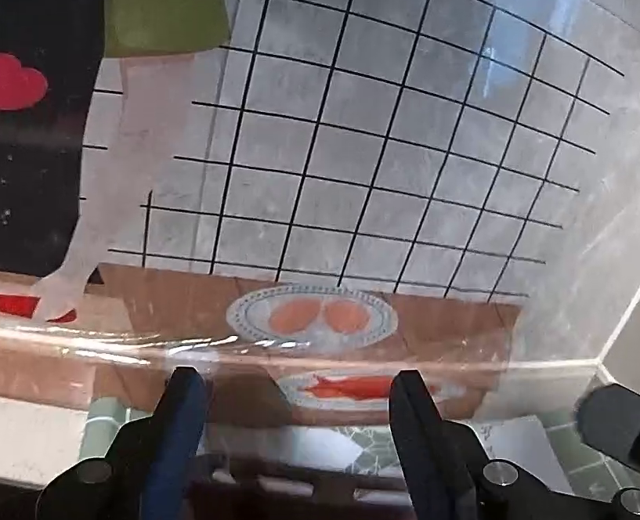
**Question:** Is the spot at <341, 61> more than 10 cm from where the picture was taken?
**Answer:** Yes.

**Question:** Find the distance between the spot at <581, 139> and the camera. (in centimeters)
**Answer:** 28.9 cm from the camera.

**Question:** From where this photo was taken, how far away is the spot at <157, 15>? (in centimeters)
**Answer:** Somewhere near 20.1 cm.

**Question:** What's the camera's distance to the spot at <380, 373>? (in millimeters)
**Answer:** 348 mm, roughly.

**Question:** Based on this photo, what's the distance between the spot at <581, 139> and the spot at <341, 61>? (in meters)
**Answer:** Approximately 0.179 m.

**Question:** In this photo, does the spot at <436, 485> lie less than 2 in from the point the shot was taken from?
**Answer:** No.

